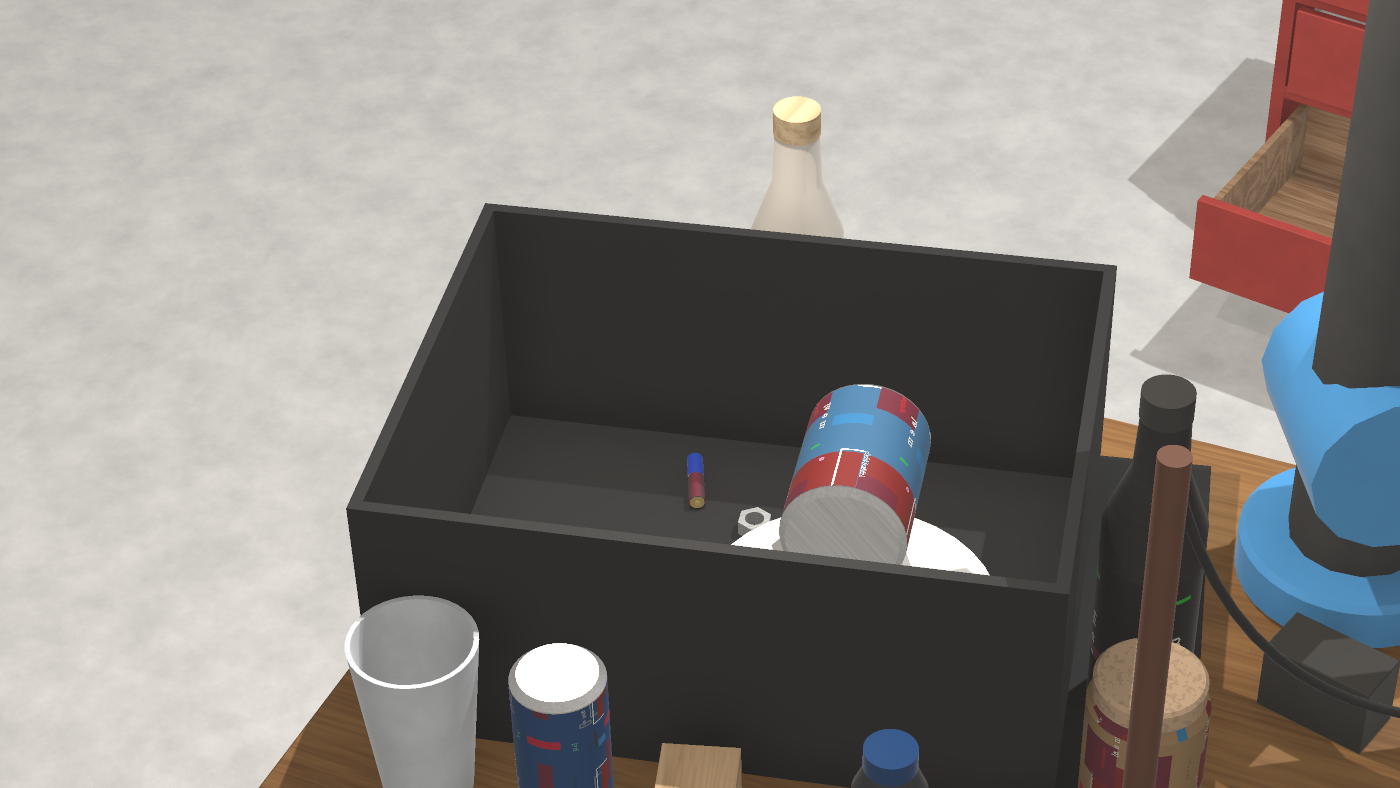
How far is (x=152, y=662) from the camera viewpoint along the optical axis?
2791 mm

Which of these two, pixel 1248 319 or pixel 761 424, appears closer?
pixel 761 424

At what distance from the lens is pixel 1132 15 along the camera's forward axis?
3711mm

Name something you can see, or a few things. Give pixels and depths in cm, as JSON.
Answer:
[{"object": "nut", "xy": [751, 519], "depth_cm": 178.5}, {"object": "cup", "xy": [423, 715], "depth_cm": 153.9}]

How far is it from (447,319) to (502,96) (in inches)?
75.96

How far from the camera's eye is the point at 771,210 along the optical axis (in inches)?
70.06

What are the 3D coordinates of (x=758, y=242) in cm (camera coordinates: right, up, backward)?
(3.7, 9.5, -174.9)

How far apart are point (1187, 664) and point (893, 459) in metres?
0.204

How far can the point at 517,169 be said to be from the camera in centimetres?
346.0

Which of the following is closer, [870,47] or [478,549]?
[478,549]

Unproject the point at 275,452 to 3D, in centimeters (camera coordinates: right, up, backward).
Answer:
(-46.1, -6.4, -304.3)

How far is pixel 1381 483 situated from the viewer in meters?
1.620

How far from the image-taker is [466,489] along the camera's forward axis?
1783mm

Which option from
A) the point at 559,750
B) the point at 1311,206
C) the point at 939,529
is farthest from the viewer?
the point at 1311,206

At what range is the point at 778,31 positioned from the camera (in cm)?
369.9

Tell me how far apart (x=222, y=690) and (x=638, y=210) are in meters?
0.902

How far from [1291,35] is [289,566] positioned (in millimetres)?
1221

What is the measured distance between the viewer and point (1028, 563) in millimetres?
1753
